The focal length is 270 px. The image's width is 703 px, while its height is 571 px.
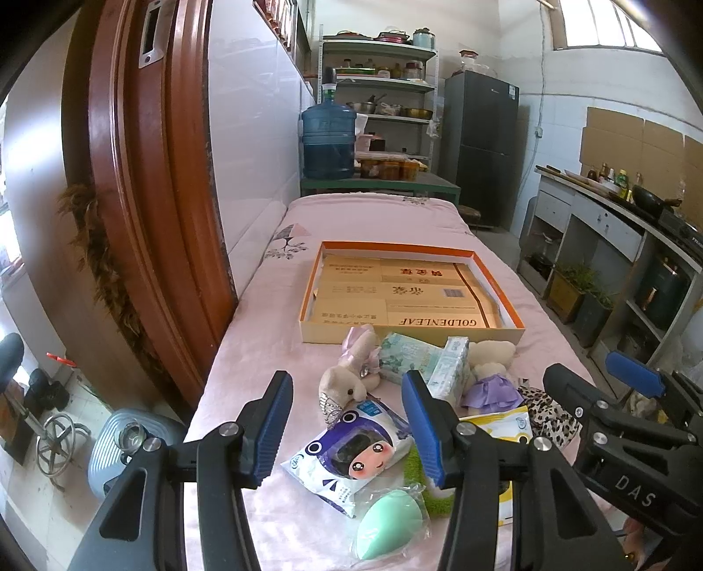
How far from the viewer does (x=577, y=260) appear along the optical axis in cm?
115.1

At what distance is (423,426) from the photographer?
85 millimetres

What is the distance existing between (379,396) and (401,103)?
2646 mm

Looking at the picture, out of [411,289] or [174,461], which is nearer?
[174,461]

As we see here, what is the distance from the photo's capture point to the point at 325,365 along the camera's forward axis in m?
0.302

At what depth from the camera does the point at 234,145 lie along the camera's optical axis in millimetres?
357

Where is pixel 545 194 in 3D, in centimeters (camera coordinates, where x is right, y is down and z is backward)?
(119.1, -68.0, -120.3)

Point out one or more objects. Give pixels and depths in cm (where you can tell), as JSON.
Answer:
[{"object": "blue water jug", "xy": [328, 140]}, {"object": "blue wipes pack", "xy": [351, 452], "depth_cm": 19.8}, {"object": "plush rabbit", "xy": [349, 380], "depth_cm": 23.1}, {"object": "bag", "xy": [389, 529], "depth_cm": 13.1}, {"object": "dark fridge", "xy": [481, 149], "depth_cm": 183.3}, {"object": "pink-covered table", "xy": [374, 219], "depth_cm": 70.8}]

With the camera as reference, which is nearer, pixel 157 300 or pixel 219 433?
pixel 219 433

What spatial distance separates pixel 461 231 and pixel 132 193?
0.724 m

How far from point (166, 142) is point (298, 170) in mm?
1016

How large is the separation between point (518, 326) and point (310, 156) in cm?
122.7

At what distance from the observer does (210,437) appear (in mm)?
67

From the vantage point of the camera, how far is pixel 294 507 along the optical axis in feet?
0.557

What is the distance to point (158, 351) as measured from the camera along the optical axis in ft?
1.209

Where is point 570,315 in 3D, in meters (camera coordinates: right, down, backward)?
(1.211, 0.046, -1.107)

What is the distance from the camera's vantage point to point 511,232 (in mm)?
2291

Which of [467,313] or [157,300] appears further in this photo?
[467,313]
